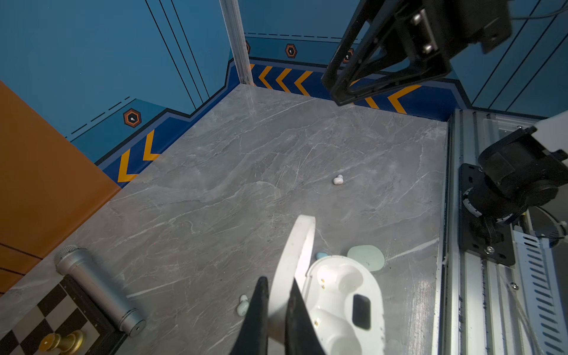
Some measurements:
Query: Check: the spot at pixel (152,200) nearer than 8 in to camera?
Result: no
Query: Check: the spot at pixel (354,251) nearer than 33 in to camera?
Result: yes
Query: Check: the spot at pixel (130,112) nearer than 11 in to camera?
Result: no
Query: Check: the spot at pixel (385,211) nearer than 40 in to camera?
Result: yes
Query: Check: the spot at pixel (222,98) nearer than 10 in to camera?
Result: no
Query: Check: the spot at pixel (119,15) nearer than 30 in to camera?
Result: yes
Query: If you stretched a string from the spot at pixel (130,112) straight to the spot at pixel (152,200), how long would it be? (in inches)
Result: 9.0 in
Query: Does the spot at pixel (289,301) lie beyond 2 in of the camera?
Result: yes
